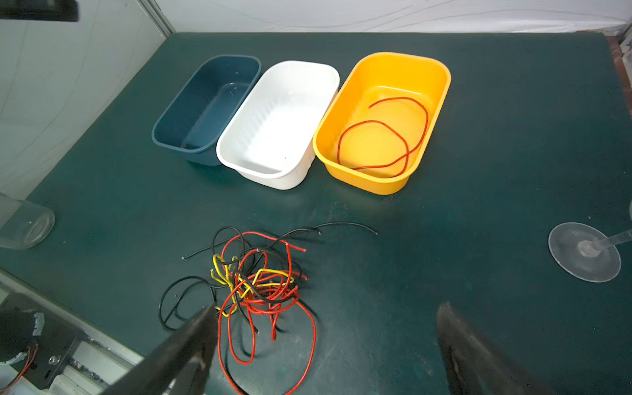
How far must the end effector move forward until its tips are level with the yellow tub at pixel (389, 74) (cm)? Tell me briefly. Estimated 41.2 centimetres.
My fingers vs the yellow tub at pixel (389, 74): how far apart, left to right (cm)? Tell me briefly. Probably 12.5 centimetres to the right.
If the hand keeps moving straight where it points, how far until the fingertips are level with the white tub at pixel (264, 143) (cm)? Tell me briefly. About 38.1 centimetres.
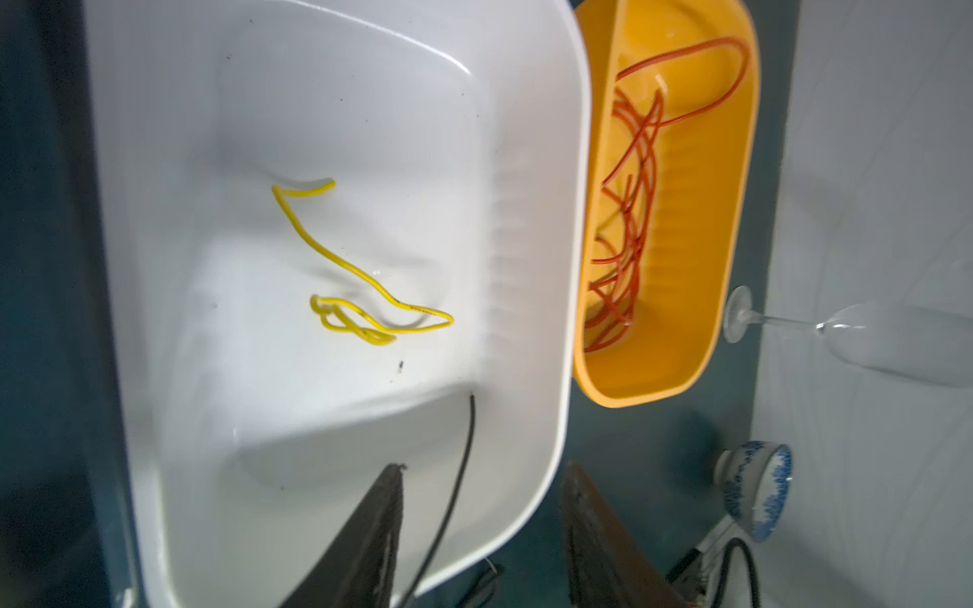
How far must the end effector move forward until its tips are level with the yellow bin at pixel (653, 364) (cm)? Tell me briefly. Estimated 14.9 centimetres.
My fingers vs the white tub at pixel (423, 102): how far apart, left to right (cm)? Tell me briefly. Probably 2.7 centimetres to the left.
If the hand keeps moving straight where it points, how far until the fingertips are level with the white tub (cm)? Tell me briefly. About 13.8 centimetres.
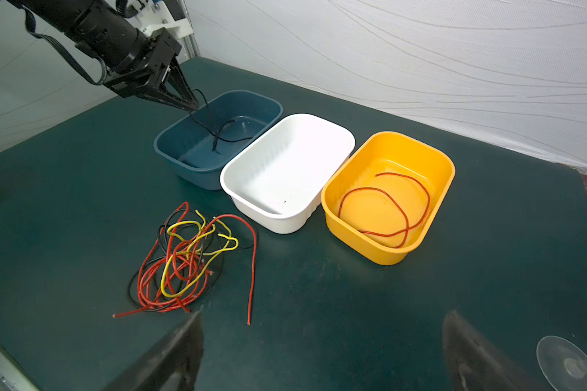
How far must the end effector move forward until its tips are level with the white tub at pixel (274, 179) (cm)? Tell me briefly. Estimated 37.7 centimetres.
My fingers vs the white tub: how far apart, left to right (cm)? Tell me briefly. Probably 9.2 centimetres to the left.
